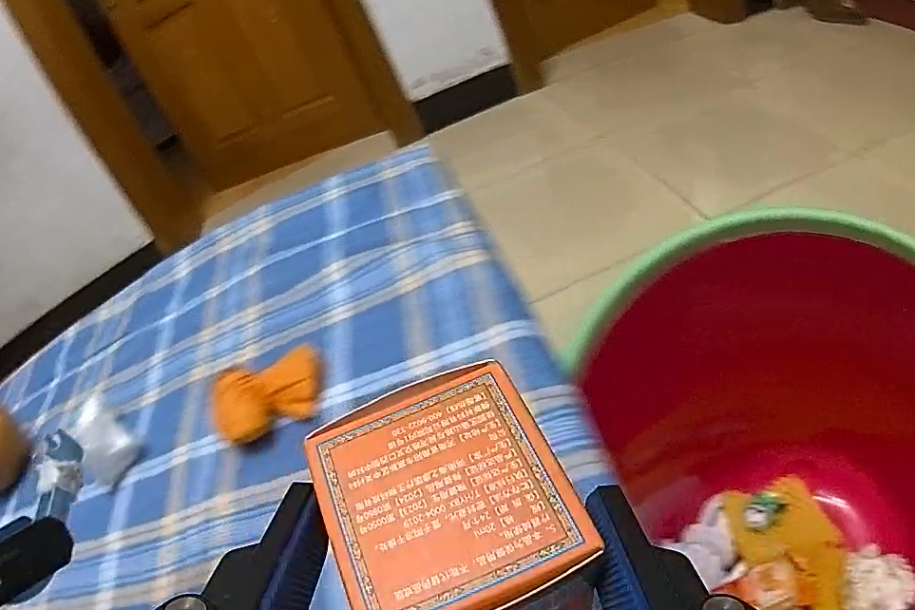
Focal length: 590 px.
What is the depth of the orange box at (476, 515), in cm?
10.3
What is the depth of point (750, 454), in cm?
41.6
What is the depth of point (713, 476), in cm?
42.2
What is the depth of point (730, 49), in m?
1.657
